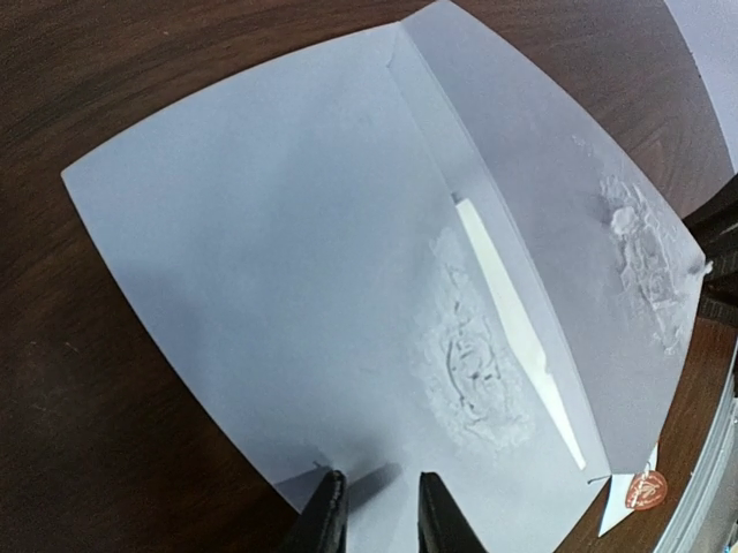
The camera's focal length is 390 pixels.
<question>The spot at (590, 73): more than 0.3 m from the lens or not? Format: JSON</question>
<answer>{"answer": false}</answer>
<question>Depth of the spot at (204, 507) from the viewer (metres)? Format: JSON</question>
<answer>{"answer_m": 0.082}</answer>
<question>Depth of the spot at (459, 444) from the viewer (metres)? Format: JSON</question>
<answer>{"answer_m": 0.117}</answer>
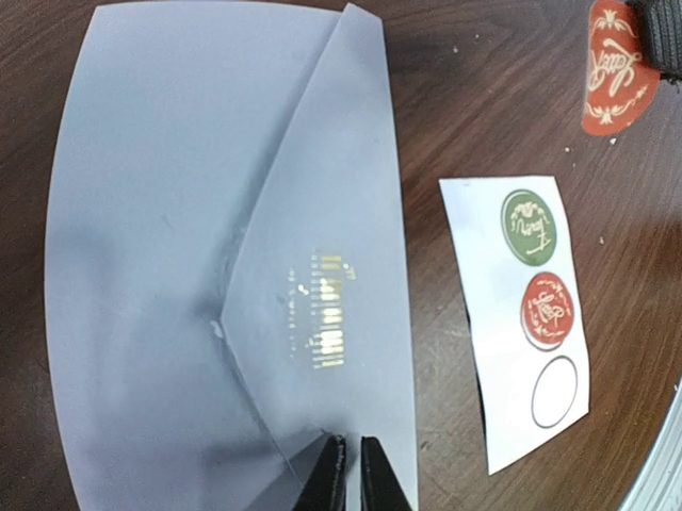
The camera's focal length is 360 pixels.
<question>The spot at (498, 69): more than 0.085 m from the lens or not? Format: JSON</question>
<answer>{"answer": true}</answer>
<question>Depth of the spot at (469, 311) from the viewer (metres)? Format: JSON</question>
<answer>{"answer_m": 0.121}</answer>
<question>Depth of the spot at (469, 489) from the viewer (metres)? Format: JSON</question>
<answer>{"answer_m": 0.113}</answer>
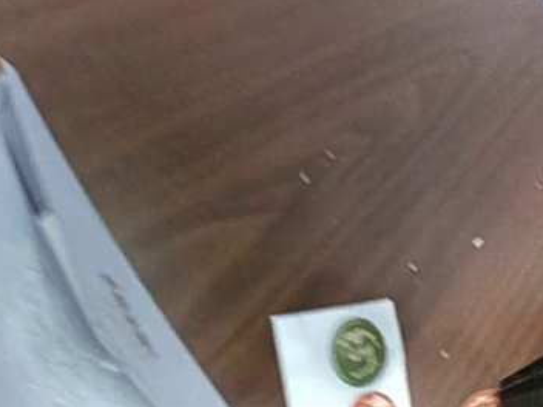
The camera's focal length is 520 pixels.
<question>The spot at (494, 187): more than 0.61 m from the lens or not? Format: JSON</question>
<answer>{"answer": false}</answer>
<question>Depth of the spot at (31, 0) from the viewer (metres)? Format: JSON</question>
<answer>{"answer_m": 0.205}</answer>
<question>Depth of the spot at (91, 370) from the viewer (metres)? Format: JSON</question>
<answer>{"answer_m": 0.173}</answer>
